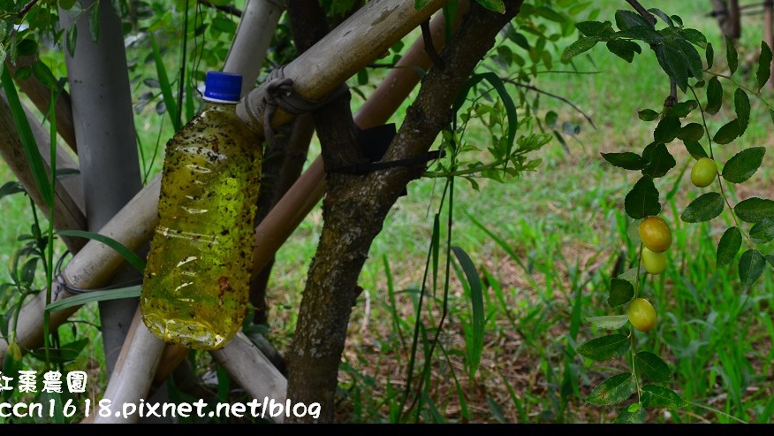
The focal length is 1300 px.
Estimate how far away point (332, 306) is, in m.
1.248
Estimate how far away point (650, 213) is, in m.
1.010
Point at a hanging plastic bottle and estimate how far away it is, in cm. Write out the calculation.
Location: (206, 225)
Opposite edges: (190, 346), (224, 73)
Apparent span = √((224 - 190)² + (346 - 73)²) = 275 px
Actual span ≈ 26.1 cm
Distance from the camera = focal length · actual span / apparent span = 1300 · 26.1 / 275 = 123.4 cm
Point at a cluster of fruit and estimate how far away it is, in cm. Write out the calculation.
Location: (659, 246)
Opposite edges: (632, 324), (704, 157)
Apparent span = √((704 - 632)² + (324 - 157)²) = 182 px
Actual span ≈ 13.9 cm
Distance from the camera = focal length · actual span / apparent span = 1300 · 13.9 / 182 = 99.3 cm
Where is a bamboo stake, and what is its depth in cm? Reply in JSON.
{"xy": [309, 82], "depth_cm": 115.4}
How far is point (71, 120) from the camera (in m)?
1.389
